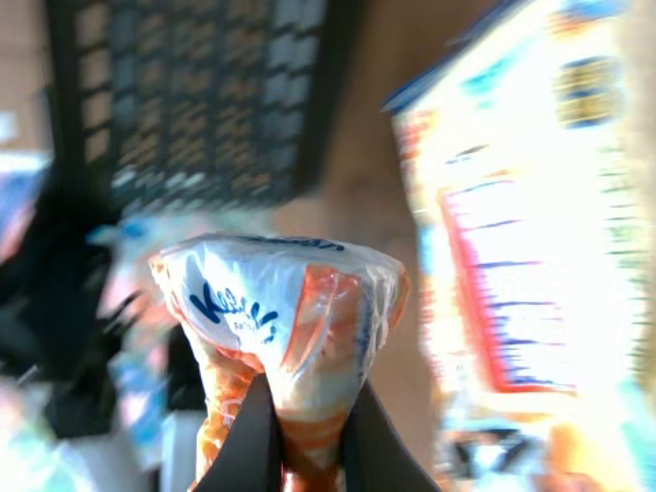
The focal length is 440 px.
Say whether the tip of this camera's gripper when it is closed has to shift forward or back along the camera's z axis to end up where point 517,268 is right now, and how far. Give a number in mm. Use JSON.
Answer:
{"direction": "forward", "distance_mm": 48}

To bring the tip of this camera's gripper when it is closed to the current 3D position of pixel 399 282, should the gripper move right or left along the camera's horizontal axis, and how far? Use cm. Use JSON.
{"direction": "right", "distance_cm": 2.2}

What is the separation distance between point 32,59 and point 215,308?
88.2cm

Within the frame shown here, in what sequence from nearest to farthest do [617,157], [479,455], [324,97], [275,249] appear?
[275,249] < [617,157] < [479,455] < [324,97]

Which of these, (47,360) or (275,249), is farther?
(47,360)

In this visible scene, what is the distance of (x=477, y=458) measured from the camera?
0.182 metres

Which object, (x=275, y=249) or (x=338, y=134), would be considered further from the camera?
(x=338, y=134)

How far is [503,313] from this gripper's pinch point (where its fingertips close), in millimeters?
87

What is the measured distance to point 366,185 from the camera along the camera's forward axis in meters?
0.377

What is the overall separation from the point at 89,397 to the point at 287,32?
0.377m

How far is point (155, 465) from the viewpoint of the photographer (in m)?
0.481

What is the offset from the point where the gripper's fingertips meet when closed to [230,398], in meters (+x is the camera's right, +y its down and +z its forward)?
(-0.015, -0.001, 0.002)

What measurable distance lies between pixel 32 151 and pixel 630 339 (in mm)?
970

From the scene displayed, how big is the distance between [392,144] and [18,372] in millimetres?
291

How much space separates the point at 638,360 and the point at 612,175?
4.9 centimetres

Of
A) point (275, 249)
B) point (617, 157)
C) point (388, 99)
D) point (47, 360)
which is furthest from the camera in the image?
point (388, 99)

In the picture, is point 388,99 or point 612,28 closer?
point 612,28

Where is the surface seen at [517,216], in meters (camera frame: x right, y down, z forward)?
(0.057, -0.009, 0.138)

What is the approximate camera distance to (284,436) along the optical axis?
78mm

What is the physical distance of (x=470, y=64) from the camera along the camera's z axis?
0.511ft

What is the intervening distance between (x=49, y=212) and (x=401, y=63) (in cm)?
27.8

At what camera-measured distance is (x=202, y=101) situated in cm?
41.2

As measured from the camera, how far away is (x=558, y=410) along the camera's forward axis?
0.144 m

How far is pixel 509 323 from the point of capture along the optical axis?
0.495 ft

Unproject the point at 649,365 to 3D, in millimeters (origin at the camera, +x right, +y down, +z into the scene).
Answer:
(83, 31, 120)

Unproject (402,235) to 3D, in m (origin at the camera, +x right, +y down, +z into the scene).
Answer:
(0.051, -0.007, 0.314)

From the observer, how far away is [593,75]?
0.398ft
